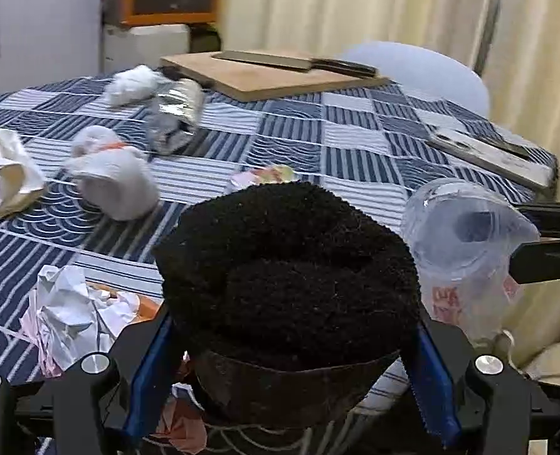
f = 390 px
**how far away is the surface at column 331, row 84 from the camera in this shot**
It's 593 millimetres away.

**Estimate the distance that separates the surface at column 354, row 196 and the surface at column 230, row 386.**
Around 251 millimetres.

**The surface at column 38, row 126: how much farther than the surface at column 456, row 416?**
The gap is 303 millimetres.

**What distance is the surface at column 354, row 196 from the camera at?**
About 324 millimetres.

